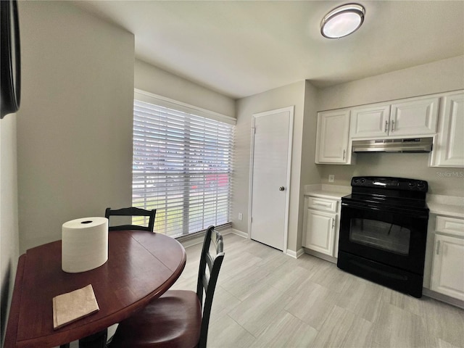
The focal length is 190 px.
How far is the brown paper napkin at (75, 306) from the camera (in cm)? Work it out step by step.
Edges: (52, 314), (96, 298)
Actual size ≈ 16.0 cm
Size in pixels = sqrt((96 - 52)^2 + (314 - 298)^2) = 47 px
Depth = focal length * actual size / size in pixels = 190 * 16.0 / 47 = 64.7 cm
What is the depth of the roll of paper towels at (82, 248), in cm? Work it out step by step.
Edges: (84, 217), (84, 272)
Actual size ≈ 25.0 cm
Size in pixels = 272 - 217 = 55 px
Depth = focal length * actual size / size in pixels = 190 * 25.0 / 55 = 86.4 cm
